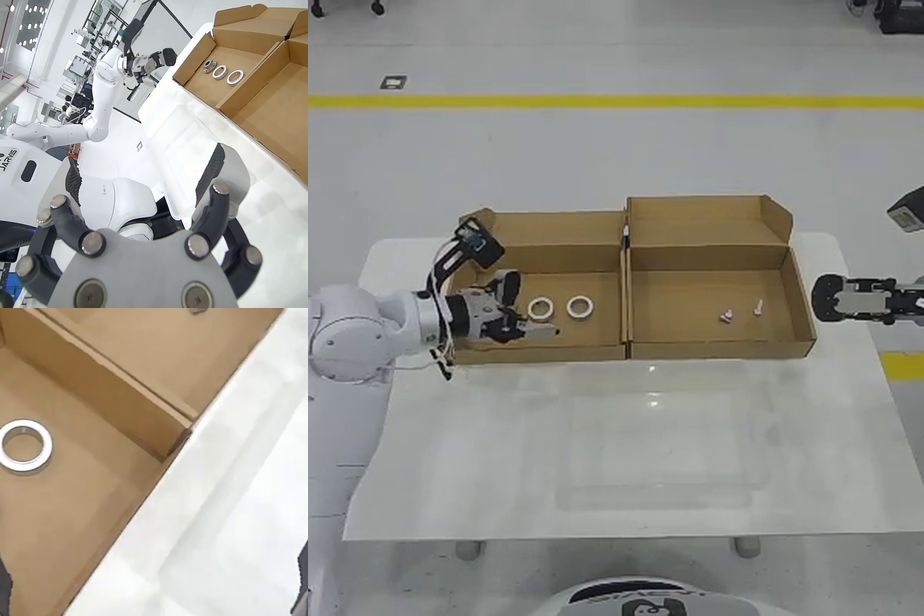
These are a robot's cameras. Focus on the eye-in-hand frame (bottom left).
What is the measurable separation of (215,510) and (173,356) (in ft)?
0.597

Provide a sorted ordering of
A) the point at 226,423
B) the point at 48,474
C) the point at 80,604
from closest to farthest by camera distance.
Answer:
the point at 80,604, the point at 48,474, the point at 226,423

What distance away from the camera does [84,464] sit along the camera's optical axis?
0.323 metres

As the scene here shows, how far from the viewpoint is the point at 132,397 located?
0.994ft

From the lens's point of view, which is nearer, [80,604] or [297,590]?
[80,604]

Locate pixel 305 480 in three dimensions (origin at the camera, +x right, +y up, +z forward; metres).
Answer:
(0.166, -0.020, 0.381)

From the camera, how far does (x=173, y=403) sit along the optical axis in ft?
0.959

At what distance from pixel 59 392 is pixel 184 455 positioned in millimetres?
141

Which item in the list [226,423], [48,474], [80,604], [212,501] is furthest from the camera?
[226,423]

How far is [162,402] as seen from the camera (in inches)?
11.50

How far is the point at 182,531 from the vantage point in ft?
1.060

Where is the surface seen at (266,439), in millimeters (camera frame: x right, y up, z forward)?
(125, 25, 389)

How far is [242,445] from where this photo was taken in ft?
1.242

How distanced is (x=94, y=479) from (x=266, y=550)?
18.1 centimetres

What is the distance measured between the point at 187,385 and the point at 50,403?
149 mm

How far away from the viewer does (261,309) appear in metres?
0.464

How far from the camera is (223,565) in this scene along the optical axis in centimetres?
32.0

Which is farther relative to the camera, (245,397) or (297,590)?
(245,397)

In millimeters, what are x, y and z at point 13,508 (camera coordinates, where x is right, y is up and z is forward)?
(-121, -40, 292)

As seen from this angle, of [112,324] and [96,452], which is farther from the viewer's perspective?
[112,324]

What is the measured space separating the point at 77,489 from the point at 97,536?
4.8 cm

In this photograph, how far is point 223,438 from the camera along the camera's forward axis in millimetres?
376

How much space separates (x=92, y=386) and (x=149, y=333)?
0.406ft
